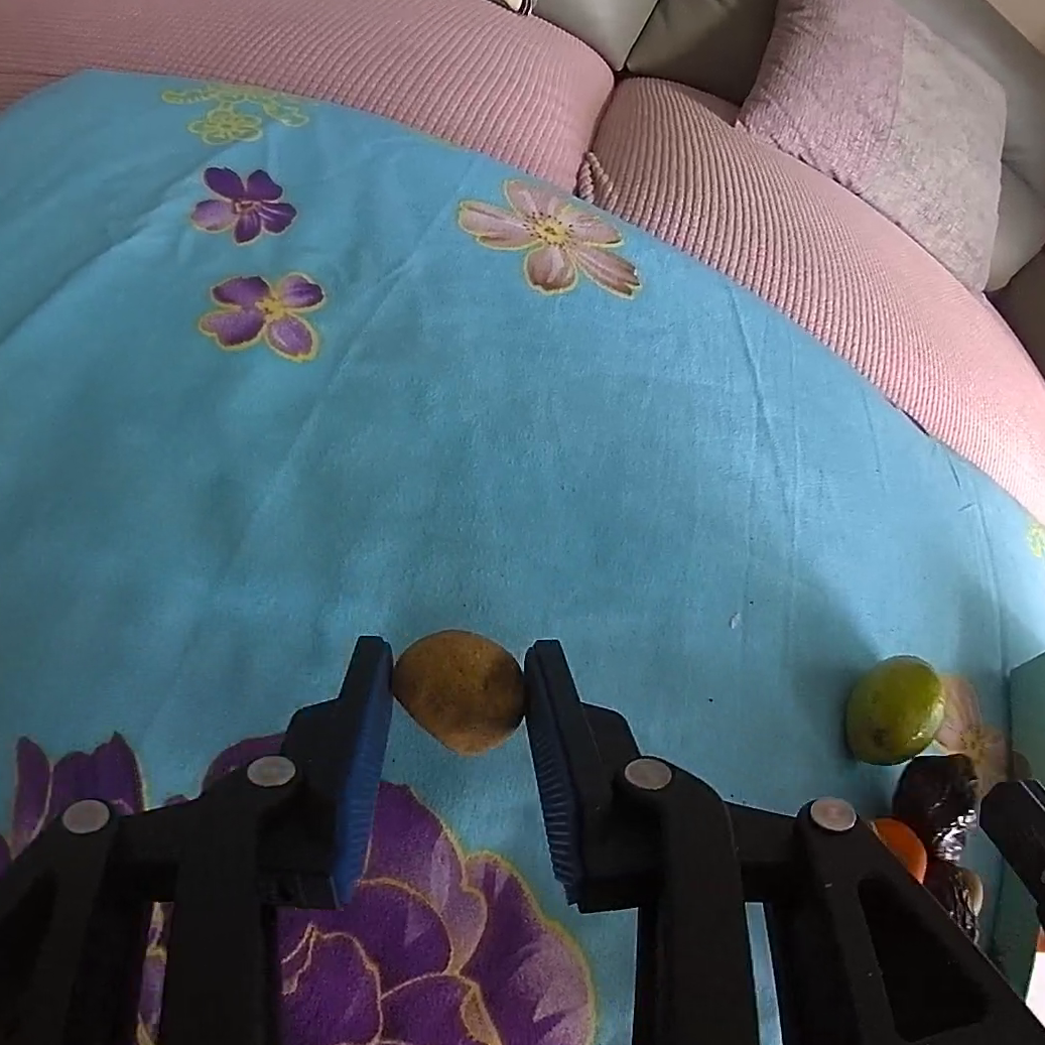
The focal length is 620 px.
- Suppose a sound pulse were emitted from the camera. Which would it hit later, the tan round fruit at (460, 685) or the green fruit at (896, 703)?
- the green fruit
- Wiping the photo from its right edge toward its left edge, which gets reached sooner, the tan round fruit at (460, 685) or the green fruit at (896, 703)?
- the green fruit
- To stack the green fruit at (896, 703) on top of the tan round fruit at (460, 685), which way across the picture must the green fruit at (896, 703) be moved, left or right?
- left
